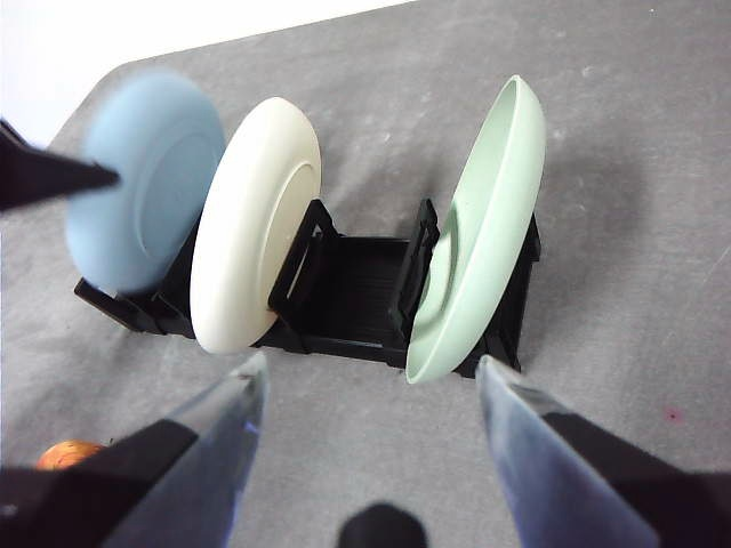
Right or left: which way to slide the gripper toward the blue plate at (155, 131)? left
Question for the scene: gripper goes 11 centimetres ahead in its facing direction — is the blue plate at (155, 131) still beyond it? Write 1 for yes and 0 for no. 1
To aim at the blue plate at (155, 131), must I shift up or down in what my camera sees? up
